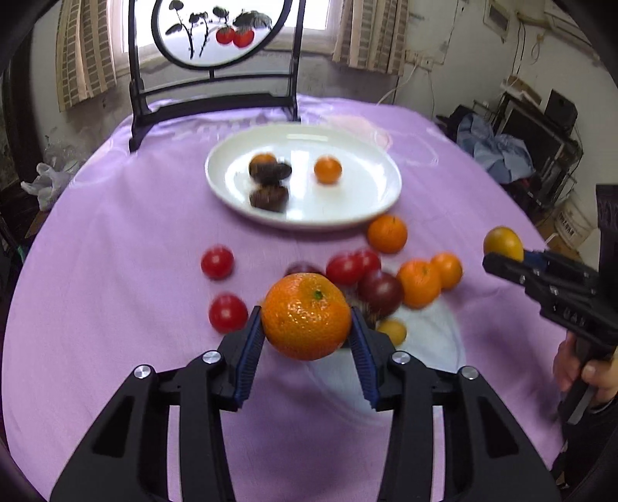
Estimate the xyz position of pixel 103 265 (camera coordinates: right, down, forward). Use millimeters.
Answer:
(-218, 13, 188)

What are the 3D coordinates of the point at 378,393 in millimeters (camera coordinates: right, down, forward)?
(22, 42, 61)

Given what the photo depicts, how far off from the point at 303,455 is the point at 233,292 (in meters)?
0.145

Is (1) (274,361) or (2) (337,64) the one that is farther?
(2) (337,64)

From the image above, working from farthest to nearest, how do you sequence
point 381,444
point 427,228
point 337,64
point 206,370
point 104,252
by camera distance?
1. point 337,64
2. point 427,228
3. point 104,252
4. point 381,444
5. point 206,370

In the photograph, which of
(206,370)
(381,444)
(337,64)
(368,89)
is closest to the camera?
(206,370)

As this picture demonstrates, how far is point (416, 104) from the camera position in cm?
103.5

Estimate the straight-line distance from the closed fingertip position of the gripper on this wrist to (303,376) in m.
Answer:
0.062

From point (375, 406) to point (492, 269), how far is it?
0.505 feet

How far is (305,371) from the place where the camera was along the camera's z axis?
0.162 metres

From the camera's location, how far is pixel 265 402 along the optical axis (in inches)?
5.65

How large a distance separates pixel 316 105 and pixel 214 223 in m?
0.452

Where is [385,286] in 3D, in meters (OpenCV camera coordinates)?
(0.062, 0.025, 0.175)

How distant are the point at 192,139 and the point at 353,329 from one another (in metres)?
0.415

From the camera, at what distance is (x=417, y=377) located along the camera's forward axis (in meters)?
0.062

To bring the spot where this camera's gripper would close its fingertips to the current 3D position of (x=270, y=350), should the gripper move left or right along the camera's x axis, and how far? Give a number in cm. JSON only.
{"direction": "left", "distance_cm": 2.6}

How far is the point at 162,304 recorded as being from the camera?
0.178 meters

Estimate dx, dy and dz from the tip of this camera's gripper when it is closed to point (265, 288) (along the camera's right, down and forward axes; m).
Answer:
(-0.035, -0.005, 0.073)

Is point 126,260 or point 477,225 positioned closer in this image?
point 126,260

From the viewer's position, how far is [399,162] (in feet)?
1.243

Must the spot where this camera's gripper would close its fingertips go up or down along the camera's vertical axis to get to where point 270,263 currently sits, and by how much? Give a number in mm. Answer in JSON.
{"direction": "up", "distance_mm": 26}

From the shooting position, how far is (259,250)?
0.746ft

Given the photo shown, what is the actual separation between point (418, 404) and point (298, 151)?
0.362 meters

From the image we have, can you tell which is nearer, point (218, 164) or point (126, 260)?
point (126, 260)

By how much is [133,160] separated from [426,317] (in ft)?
1.612

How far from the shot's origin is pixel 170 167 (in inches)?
11.82

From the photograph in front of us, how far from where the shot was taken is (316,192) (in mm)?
287
